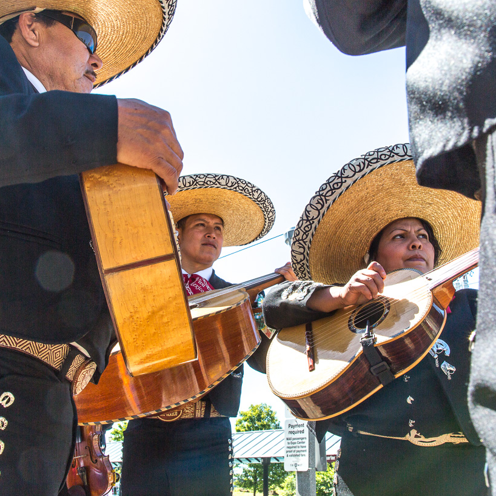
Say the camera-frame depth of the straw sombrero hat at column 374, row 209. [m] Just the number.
2.49

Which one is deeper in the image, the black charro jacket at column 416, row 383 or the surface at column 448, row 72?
black charro jacket at column 416, row 383

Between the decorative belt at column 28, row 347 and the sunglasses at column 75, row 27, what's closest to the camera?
decorative belt

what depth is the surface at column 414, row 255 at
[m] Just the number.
2.47

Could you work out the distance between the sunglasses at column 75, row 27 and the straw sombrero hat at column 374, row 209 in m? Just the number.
1.12

